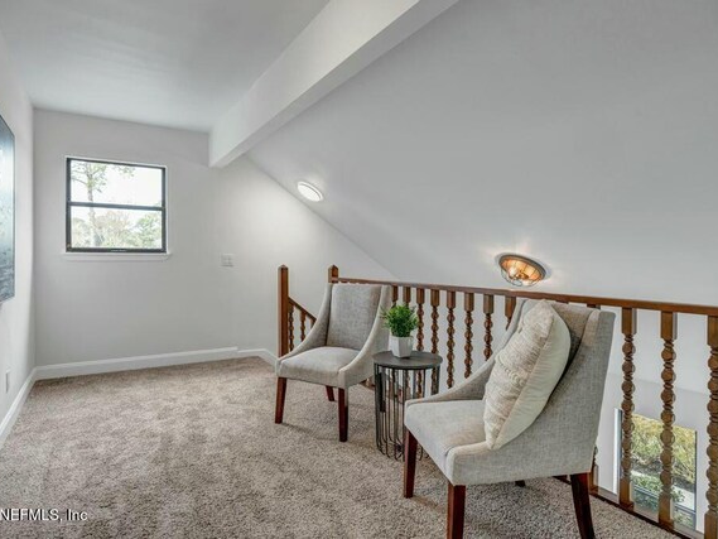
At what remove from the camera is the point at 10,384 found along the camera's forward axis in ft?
9.77

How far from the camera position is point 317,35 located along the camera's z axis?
8.20 feet

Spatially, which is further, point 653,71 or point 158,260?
point 158,260

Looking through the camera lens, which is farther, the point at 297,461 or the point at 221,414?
the point at 221,414

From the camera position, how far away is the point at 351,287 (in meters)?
3.19

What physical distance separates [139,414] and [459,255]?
2855 millimetres

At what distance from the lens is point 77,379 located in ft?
13.2

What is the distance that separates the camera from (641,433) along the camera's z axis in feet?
13.6

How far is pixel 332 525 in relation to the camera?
1831 millimetres

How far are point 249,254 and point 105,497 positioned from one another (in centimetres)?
318

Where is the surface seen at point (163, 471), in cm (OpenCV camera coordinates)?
(-101, 104, 229)

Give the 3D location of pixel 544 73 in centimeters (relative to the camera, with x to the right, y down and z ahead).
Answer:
(81, -86, 199)

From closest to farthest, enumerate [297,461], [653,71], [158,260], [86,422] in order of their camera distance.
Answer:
[653,71], [297,461], [86,422], [158,260]

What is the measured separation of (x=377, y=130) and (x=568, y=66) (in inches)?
53.2

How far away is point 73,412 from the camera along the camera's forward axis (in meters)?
3.18

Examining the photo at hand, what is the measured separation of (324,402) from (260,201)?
258 cm

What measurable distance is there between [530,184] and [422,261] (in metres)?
2.03

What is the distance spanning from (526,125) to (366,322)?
1568 mm

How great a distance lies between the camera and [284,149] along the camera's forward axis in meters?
4.17

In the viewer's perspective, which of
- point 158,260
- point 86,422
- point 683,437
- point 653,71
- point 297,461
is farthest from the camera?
point 158,260

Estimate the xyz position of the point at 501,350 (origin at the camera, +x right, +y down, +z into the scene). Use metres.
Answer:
(0.60, 0.34, 1.90)

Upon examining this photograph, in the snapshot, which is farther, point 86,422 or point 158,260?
point 158,260

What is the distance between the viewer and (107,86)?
135 inches
